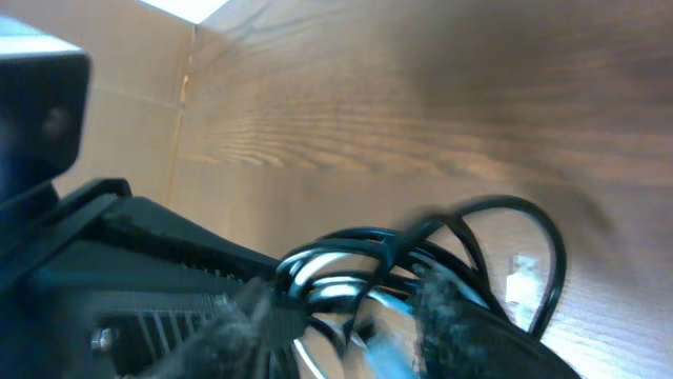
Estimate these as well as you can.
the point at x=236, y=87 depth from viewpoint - 24.9 in
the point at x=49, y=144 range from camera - 4.2 in
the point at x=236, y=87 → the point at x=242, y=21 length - 5.2 in
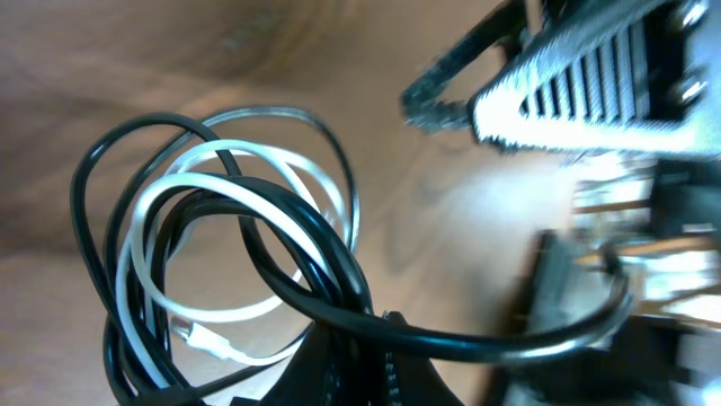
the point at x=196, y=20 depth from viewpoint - 12.4 in
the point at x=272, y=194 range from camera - 3.5 in
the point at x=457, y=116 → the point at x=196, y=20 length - 10.4 in
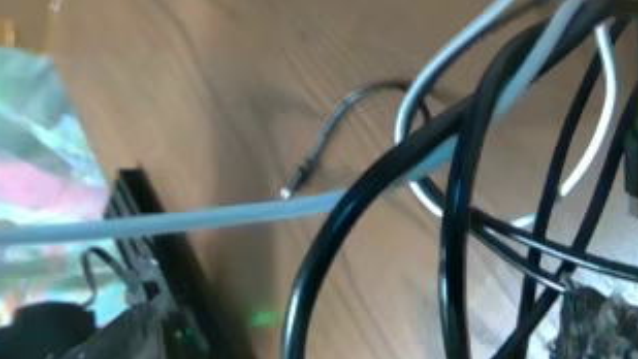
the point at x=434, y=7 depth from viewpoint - 14.4 in
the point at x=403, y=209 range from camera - 15.3 in
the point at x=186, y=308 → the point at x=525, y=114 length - 12.9 in
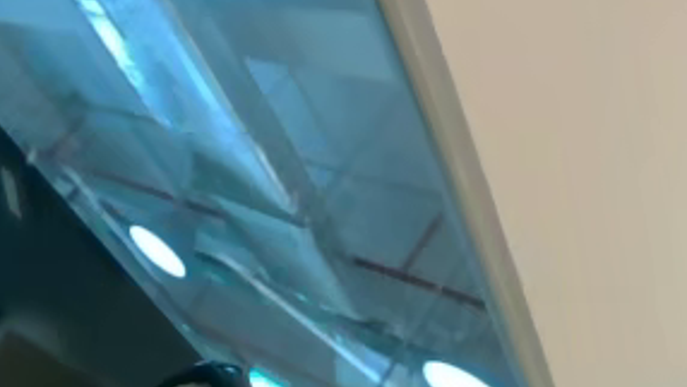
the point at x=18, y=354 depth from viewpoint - 111.8 in
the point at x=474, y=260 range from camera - 55.7 in
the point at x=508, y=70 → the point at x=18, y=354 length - 92.1 in
